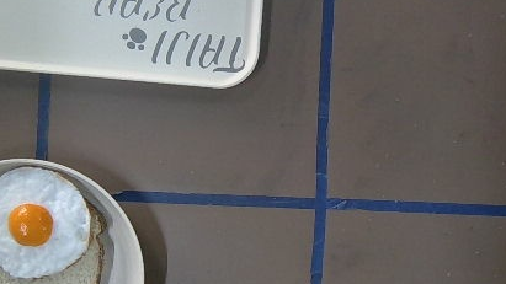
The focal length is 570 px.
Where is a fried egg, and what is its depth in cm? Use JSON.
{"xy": [33, 223], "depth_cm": 46.8}
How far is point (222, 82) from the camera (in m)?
0.496
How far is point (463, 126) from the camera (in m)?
0.512
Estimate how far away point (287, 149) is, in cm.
50.7
